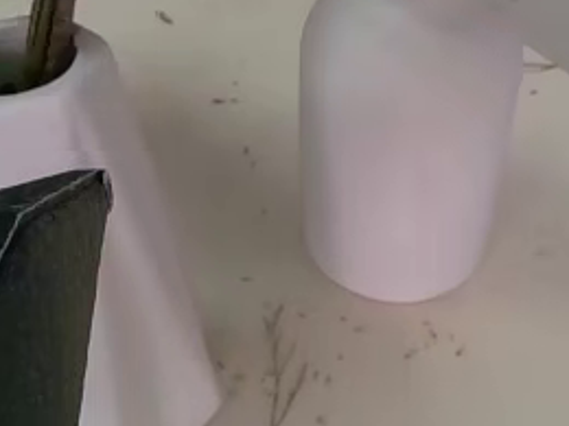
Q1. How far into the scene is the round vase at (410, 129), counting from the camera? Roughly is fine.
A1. Maybe 11 inches.

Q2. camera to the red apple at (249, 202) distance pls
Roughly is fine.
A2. I don't see the red apple anywhere in the frame.

